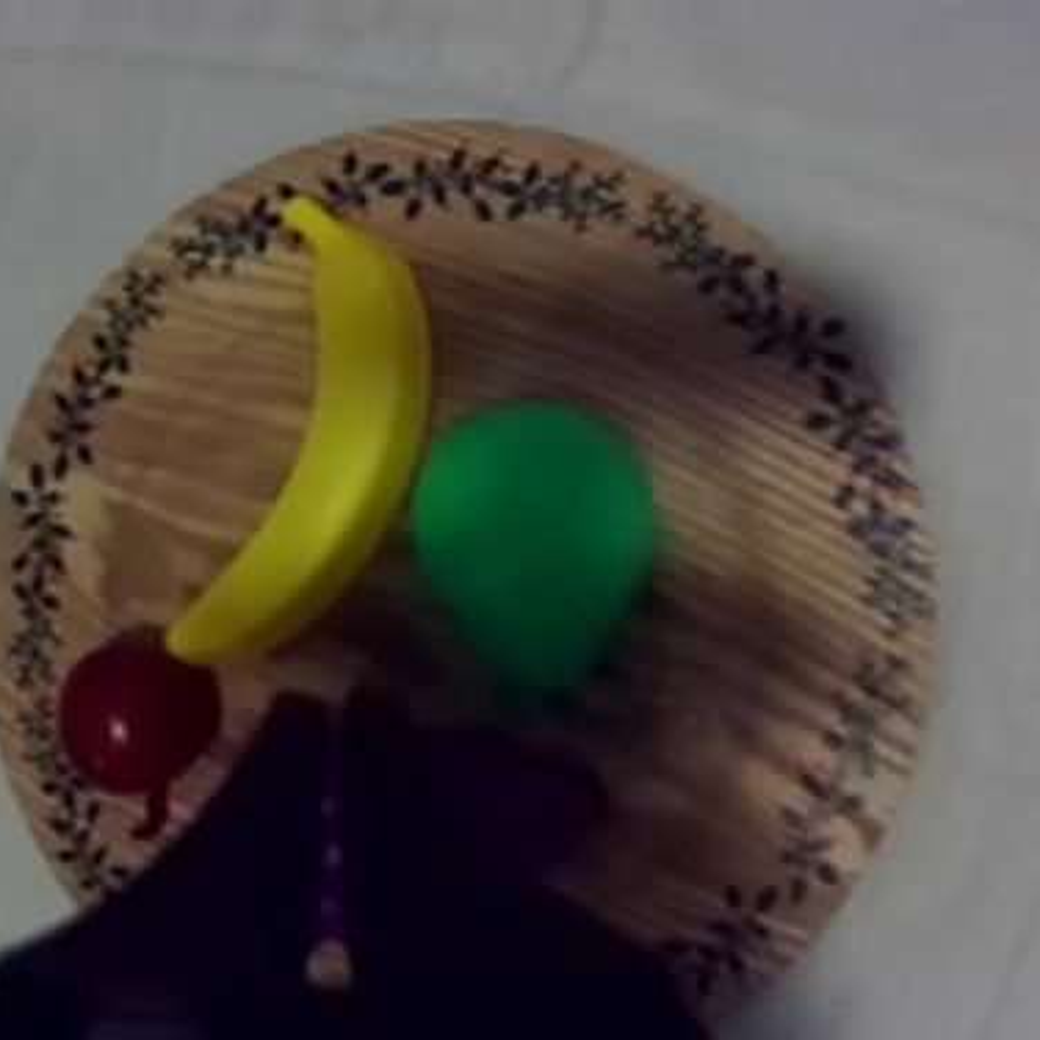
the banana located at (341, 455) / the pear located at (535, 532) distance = 6.6cm
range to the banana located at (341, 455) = 30.2cm
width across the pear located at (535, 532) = 6.5cm
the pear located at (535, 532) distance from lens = 26.2cm
